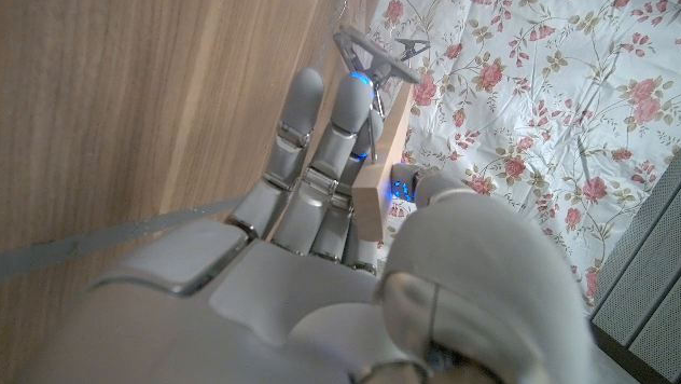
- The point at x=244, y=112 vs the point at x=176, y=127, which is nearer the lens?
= point at x=176, y=127
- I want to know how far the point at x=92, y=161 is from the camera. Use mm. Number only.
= 174
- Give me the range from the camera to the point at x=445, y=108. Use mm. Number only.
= 700
